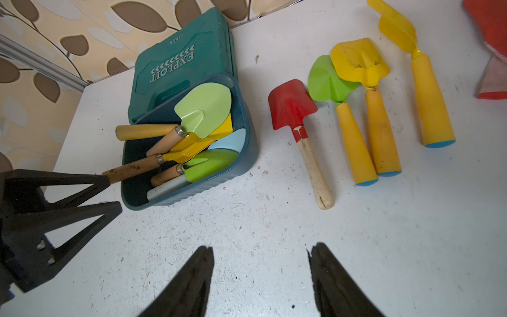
Turn this photo upside down. Is the gripper then to the right or left of the red shovel seen at [291, 102]?
1. right 2. left
1

With the camera held level facing north, which way from centre lies the dark teal storage box seen at [136, 186], east or west?
1. east 2. west
2

